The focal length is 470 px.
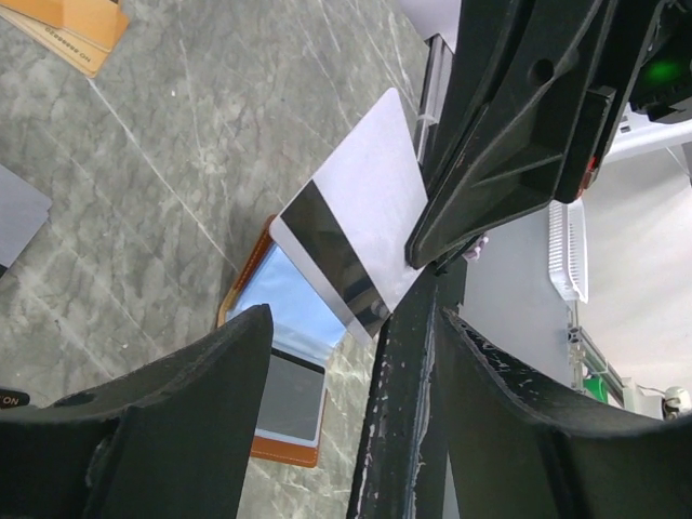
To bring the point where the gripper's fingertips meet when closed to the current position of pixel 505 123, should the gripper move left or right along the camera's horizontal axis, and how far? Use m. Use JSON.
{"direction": "right", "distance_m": 0.055}

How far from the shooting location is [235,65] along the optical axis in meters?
0.376

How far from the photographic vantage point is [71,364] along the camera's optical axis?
243mm

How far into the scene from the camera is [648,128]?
1.398 ft

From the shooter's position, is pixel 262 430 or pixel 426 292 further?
pixel 426 292

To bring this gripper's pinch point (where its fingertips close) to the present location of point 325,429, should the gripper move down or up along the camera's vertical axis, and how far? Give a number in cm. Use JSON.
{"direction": "down", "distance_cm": 11.2}

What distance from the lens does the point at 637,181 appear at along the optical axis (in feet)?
3.570

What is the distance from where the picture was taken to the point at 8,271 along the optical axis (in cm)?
23.3

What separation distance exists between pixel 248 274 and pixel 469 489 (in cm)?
24.2

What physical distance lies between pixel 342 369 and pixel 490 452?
0.314 m

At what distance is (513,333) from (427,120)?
321mm

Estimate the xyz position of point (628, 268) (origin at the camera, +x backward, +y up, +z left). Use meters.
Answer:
(-1.426, -0.029, -0.897)

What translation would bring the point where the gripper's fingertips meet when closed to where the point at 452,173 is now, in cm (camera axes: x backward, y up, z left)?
(-2.0, 5.0, -3.7)

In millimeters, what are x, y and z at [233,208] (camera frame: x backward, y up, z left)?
(-341, 37, 81)

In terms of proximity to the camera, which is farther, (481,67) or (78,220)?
(78,220)

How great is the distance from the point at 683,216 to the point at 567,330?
0.632 m

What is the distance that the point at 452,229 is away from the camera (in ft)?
0.590

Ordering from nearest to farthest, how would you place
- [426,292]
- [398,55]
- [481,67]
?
1. [481,67]
2. [426,292]
3. [398,55]

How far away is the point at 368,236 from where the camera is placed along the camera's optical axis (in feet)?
0.505

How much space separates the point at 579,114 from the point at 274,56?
305 mm

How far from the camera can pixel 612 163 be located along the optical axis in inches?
41.47

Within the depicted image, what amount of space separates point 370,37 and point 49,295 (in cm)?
45.1

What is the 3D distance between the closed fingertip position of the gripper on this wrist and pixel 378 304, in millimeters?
24

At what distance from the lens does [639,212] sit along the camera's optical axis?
1187mm

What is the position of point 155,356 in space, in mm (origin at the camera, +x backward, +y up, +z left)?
(-275, -56, 110)

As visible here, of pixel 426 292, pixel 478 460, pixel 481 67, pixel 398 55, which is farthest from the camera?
pixel 398 55

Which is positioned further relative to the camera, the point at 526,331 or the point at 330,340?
the point at 526,331
